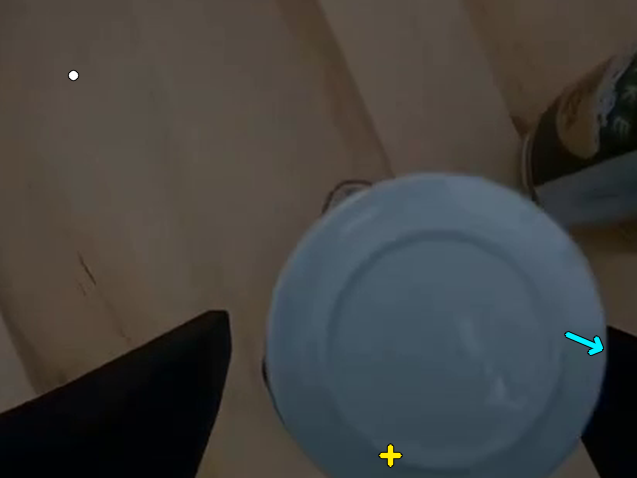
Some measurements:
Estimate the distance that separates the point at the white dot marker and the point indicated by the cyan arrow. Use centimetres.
about 18 cm
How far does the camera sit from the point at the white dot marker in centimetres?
about 17 cm
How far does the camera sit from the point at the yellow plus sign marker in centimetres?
about 6 cm
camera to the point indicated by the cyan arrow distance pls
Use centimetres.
about 6 cm
